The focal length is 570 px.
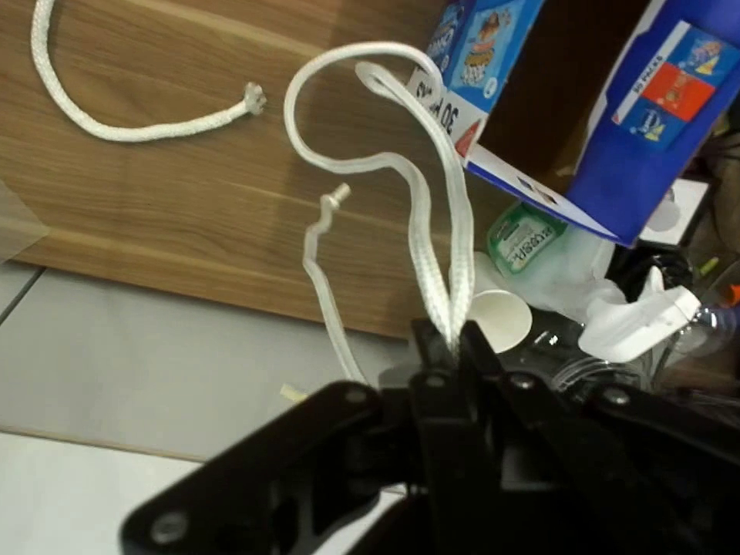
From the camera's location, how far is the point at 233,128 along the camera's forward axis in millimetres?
602

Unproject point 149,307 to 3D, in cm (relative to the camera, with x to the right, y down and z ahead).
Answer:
(-27.4, 3.7, 68.8)

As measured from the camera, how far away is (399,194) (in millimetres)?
661

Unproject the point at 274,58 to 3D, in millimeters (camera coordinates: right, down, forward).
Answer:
(-98, -222, 570)

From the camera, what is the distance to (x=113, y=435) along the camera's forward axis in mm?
515

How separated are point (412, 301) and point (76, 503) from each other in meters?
0.440

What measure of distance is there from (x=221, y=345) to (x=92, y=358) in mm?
143

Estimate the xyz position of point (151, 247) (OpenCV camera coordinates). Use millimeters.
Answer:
(-261, -36, 664)

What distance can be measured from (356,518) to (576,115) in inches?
23.62

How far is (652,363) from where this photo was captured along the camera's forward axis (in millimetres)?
749

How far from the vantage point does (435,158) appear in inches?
25.16

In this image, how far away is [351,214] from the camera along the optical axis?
668 mm

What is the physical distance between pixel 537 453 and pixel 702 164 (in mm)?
698

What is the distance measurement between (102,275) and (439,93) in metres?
0.457

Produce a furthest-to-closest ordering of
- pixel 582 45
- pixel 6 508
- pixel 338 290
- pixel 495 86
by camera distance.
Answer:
pixel 338 290 > pixel 582 45 > pixel 6 508 > pixel 495 86

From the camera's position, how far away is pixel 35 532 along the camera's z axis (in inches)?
16.56

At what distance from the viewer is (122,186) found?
0.623 metres

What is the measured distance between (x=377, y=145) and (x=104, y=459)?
1.365 feet

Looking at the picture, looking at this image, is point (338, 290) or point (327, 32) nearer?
point (327, 32)

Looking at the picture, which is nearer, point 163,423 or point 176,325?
point 163,423

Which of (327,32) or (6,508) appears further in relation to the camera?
(327,32)

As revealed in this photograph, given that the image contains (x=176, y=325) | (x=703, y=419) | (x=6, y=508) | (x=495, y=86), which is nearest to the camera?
(x=703, y=419)

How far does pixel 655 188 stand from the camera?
447 mm
